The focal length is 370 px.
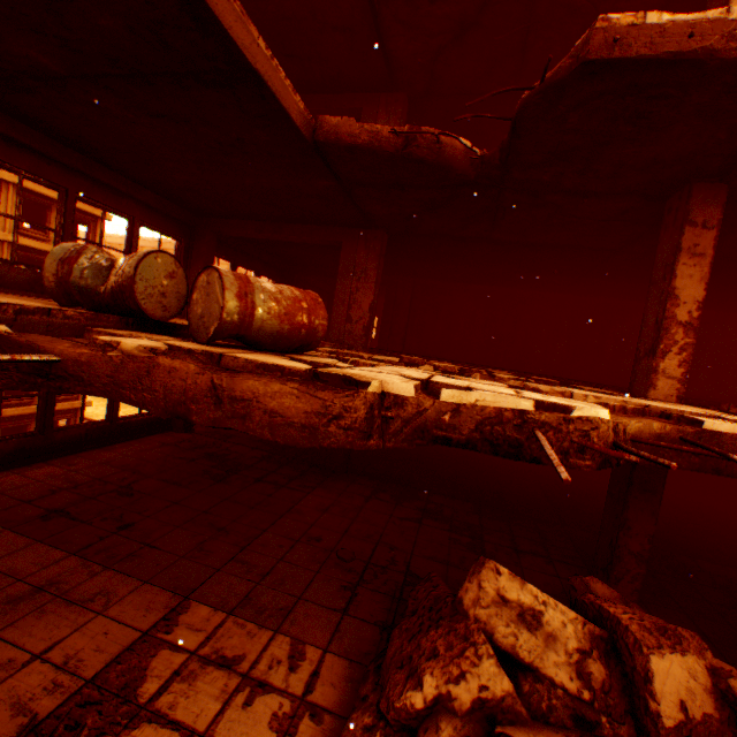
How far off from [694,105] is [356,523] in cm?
674

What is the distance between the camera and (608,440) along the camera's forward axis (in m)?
2.30

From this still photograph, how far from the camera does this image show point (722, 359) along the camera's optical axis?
10.9m

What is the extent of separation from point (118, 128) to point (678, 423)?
25.3 feet

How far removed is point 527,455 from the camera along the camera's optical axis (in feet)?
6.98

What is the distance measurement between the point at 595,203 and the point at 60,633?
8.30 m

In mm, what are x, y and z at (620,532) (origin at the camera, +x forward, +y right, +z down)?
(4828, 3297, 2150)

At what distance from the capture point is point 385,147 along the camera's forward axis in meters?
4.85

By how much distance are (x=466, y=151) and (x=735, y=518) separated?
12.0 m

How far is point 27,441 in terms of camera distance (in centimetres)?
667

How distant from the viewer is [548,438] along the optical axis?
2123 mm

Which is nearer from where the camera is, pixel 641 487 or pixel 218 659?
pixel 218 659

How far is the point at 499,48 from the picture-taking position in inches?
261

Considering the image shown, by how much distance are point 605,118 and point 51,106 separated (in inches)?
277

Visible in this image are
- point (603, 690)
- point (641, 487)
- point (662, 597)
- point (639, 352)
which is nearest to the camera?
point (603, 690)

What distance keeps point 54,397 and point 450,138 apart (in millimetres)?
8202

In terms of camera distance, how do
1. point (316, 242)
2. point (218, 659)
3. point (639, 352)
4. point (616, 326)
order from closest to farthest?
point (218, 659) < point (639, 352) < point (316, 242) < point (616, 326)

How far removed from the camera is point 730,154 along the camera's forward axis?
408cm

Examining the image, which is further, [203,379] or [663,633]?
[663,633]

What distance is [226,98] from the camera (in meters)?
4.30

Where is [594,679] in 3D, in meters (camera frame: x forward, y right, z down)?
(2.59, 1.59, 2.19)

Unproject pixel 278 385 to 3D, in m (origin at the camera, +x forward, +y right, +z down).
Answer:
(1.81, -0.44, 0.08)

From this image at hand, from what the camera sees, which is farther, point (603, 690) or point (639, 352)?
point (639, 352)
